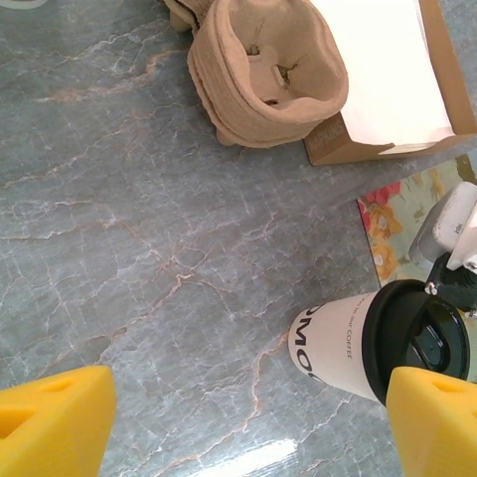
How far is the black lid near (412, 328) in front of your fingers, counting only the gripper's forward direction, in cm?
11.9
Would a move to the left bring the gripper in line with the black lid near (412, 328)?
No.
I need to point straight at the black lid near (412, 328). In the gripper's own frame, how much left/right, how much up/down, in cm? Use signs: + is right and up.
[9.7, -7.8]
